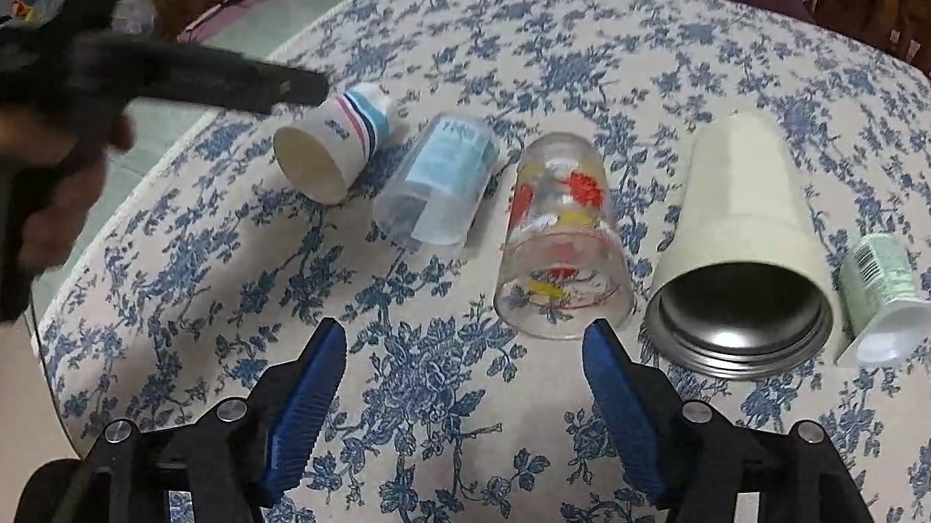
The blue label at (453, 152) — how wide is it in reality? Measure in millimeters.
I'd estimate 44 mm.
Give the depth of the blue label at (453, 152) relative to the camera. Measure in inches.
Close to 9.7 in.
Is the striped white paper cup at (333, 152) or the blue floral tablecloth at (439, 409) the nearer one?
That's the blue floral tablecloth.
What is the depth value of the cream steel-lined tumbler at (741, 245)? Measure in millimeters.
Maybe 134 mm.
